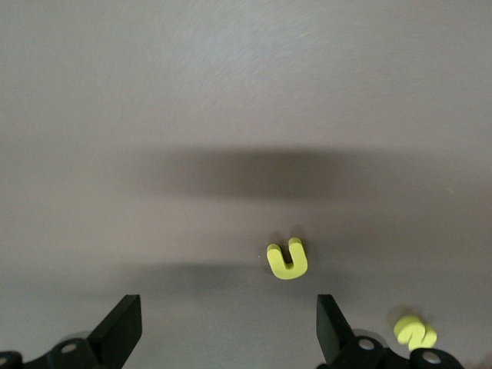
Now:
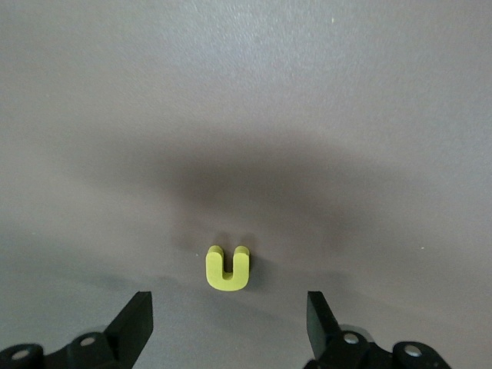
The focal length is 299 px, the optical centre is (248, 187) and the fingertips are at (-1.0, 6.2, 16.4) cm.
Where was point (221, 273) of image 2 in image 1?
[283, 265]
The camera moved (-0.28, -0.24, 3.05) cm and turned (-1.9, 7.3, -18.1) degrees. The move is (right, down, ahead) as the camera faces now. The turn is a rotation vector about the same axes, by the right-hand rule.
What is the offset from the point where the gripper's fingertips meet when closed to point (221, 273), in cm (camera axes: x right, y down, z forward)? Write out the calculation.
In image 1: (283, 265)
Lens distortion: small
Corrected for the turn = (283, 265) rotated by (1.9, -7.3, 18.1) degrees = (221, 256)
Disparity in y = 256 − 273 = -17 px
Pixels from centre = 256 − 187 = 69 px
Depth = (focal length × move down − pixels from centre × move ahead) / disparity = (299 × (-0.24) − 69 × 3.05) / (-17) = (-71.76 − 210.45) / (-17) = -282.21 / (-17) = 16.6 cm
Right of the camera = (x − centre x) × depth / focal length = (221 − 248) × 16.6 / 299 = -1.5 cm
Down from the camera = (y − centre y) × depth / focal length = (273 − 187) × 16.6 / 299 = 4.8 cm
Offset = (right, down, depth) − fingertips = (-1.5, 4.8, 16.6) − (-1.0, 6.2, 16.4) = (-0.5, -1.4, 0.2) cm
If I closed now, would that point be between the fingertips? maybe
